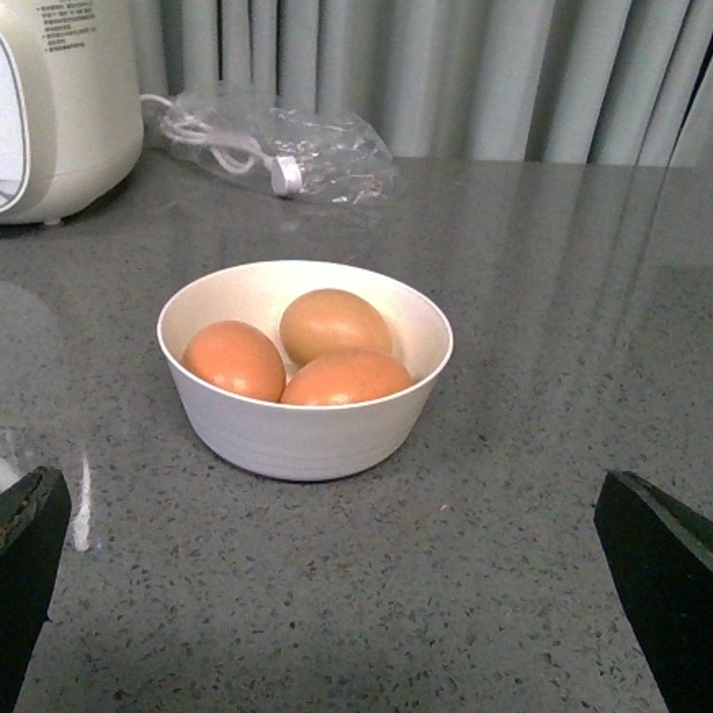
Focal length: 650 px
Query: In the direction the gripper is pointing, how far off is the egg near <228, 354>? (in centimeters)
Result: 14.4 centimeters
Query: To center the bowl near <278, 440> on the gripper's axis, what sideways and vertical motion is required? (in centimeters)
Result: left 0.4 centimeters / down 7.7 centimeters
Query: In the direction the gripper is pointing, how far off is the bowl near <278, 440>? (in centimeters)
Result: 10.8 centimeters
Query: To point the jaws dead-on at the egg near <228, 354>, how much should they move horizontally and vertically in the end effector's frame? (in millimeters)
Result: left 24 millimeters / down 63 millimeters
